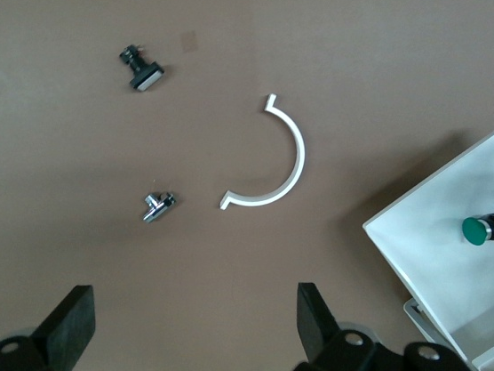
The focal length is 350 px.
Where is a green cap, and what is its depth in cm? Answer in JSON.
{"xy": [476, 228], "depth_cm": 48.1}
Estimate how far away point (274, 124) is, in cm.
53.8
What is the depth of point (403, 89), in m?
0.528
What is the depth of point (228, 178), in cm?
55.2
